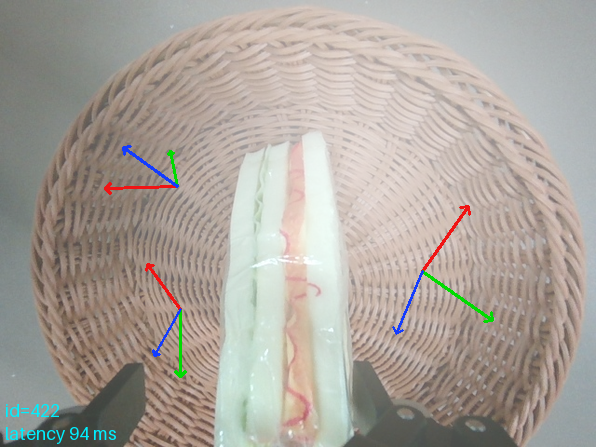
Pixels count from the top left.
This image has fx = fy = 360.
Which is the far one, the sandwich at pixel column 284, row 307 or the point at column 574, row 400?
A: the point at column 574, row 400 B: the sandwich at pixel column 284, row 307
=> A
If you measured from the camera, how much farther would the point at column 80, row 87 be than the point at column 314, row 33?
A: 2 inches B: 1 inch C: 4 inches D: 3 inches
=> D
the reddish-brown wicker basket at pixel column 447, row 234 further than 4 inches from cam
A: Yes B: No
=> A
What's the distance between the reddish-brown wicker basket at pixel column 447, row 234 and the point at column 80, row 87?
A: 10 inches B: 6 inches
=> A
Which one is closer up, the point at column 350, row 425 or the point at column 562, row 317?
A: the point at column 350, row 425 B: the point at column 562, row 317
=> A
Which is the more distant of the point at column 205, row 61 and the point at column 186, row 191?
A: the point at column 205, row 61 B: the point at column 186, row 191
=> B
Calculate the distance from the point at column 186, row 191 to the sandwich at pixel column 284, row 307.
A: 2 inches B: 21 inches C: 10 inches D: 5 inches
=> D
